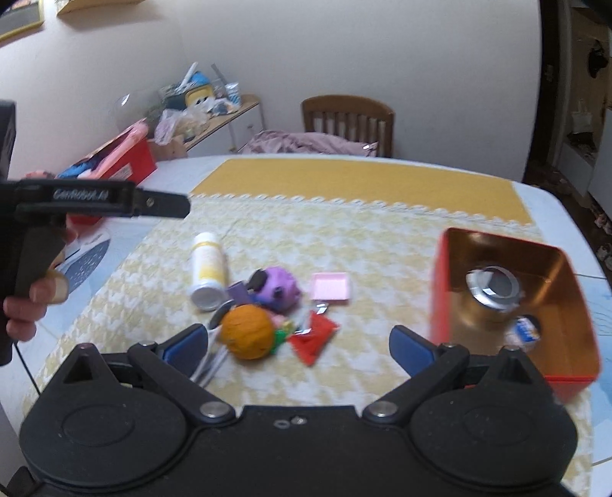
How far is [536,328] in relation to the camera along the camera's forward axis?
0.729 feet

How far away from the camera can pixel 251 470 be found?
1.56 inches

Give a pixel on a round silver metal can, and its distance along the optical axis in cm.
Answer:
[493, 285], 26.5 cm

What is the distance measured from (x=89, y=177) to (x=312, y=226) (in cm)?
51.8

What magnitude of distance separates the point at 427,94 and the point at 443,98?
0.076 metres

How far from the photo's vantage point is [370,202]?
45.8 centimetres

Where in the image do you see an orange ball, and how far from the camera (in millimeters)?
[246,331], 250 millimeters

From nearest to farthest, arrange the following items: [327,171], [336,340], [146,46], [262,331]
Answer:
[262,331] < [336,340] < [327,171] < [146,46]

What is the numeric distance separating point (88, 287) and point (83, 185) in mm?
389

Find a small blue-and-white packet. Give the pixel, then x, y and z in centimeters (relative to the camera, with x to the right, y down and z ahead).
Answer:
(528,331), at (24.1, 7.4, 22.1)

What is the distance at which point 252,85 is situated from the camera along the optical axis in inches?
44.58

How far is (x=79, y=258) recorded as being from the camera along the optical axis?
47.1 cm

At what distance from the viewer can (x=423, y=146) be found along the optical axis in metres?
1.122

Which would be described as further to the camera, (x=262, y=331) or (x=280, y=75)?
(x=280, y=75)

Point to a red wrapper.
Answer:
(314, 338)

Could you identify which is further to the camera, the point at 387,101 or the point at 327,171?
the point at 387,101

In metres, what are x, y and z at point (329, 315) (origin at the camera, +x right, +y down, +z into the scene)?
(0.032, 0.061, 0.310)

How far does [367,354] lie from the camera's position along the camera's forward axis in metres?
0.268

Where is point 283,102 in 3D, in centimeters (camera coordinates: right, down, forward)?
(-7.6, -72.8, 116.3)

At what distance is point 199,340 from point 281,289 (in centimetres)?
17.7

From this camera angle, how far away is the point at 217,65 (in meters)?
1.084
